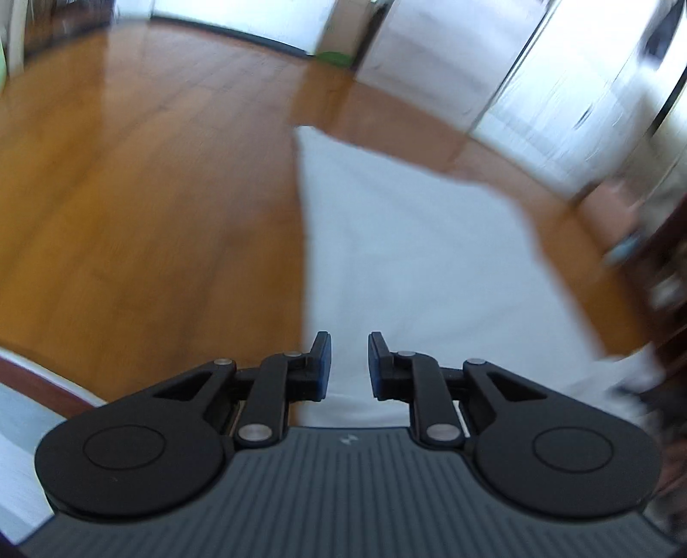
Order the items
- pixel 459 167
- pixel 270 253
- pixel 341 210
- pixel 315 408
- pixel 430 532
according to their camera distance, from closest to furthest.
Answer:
pixel 430 532
pixel 315 408
pixel 270 253
pixel 341 210
pixel 459 167

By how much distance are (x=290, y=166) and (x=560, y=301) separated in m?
0.494

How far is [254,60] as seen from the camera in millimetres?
654

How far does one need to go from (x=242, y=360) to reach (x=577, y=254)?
2.809ft

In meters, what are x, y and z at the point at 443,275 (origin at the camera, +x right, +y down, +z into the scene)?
(0.113, 0.001, 0.369)

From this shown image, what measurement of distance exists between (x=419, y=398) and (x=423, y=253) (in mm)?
319

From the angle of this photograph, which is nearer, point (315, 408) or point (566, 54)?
point (315, 408)

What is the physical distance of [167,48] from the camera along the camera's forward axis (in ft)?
1.805

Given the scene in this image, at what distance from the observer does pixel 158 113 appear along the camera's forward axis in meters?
0.358

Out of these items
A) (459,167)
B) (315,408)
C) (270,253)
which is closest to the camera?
(315,408)

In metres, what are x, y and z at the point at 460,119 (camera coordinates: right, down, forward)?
(0.397, -0.547, 0.983)

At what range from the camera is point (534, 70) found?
2.654 feet

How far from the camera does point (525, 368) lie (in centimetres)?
32.7

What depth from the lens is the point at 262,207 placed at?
32.0 centimetres

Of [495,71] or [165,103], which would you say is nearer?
[165,103]

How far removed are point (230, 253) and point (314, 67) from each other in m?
0.766

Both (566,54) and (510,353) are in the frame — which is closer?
(510,353)

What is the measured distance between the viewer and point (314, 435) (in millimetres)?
61

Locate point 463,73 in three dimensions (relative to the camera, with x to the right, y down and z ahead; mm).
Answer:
(381, -667, 854)

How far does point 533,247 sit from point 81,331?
694 millimetres

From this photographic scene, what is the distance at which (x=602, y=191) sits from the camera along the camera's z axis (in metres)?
1.033

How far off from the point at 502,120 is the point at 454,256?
0.892 m

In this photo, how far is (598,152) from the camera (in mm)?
1005
